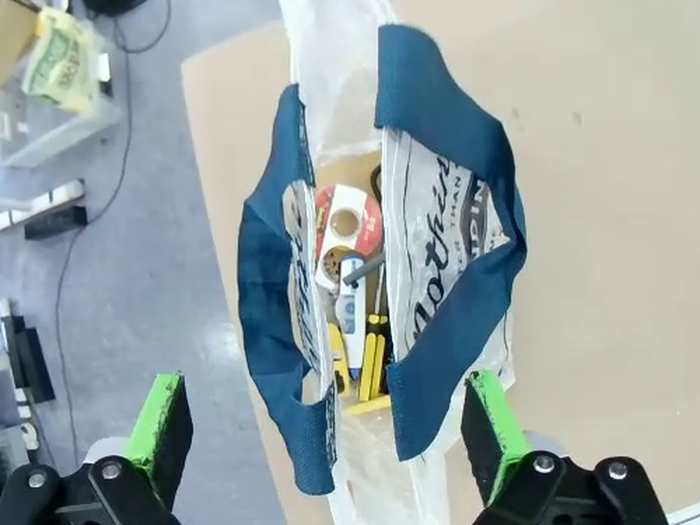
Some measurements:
What's the depth of the spot at pixel (671, 255) in this frame in m? Reply in plain English.
Answer:
As far as I can tell, the spot at pixel (671, 255) is 0.4 metres from the camera.
camera to the spot at pixel (206, 483) distance pls
In m, please. Reply in plain English.
Answer:
Seen from the camera, the spot at pixel (206, 483) lies at a depth of 1.4 metres.
does the spot at pixel (49, 170) sit closer to the lens than the spot at pixel (689, 158) does
Reply YES or NO.
Answer:
NO
How far off is the spot at pixel (251, 438) from whoever took this picture in m? Reply in plain English.
Answer:
The distance between the lens and the spot at pixel (251, 438) is 1.4 metres.
